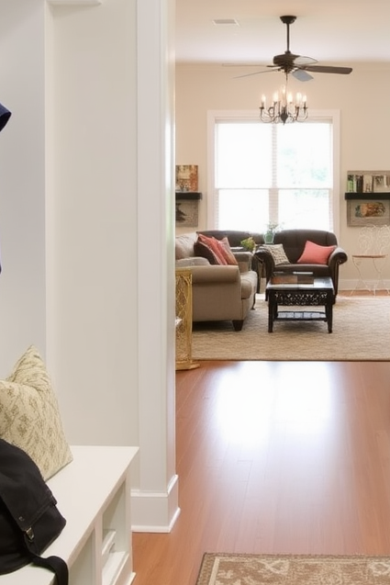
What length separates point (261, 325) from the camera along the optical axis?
27.6 feet

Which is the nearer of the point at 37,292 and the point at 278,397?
the point at 37,292

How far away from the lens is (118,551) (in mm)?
3077

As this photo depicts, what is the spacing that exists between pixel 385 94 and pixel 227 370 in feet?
16.8

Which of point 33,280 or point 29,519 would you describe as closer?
point 29,519

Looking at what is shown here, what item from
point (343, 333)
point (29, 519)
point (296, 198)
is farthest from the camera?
point (296, 198)

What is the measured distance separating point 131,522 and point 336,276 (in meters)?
6.04

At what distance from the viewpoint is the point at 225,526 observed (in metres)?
3.68

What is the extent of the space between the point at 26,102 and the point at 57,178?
0.32 meters

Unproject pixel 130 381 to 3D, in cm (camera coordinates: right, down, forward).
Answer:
(-25, 35, 357)

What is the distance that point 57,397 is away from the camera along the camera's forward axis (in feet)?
11.3

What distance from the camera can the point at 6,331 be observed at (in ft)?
11.5

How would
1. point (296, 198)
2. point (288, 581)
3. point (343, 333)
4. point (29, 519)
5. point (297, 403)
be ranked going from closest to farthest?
1. point (29, 519)
2. point (288, 581)
3. point (297, 403)
4. point (343, 333)
5. point (296, 198)

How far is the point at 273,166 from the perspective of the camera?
1058cm

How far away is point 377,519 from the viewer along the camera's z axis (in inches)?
146

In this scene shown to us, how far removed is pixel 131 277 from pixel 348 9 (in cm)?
421

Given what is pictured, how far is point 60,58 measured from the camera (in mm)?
3483

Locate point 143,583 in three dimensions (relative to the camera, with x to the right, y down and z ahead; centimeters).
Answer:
(-17, 101, 317)

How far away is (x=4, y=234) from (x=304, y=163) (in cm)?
749

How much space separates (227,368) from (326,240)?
12.1 ft

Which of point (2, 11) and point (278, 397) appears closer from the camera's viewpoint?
point (2, 11)

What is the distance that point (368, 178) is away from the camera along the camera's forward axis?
10.4 meters

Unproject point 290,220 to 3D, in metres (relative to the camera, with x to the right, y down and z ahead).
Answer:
(1.15, -0.86, 10.65)
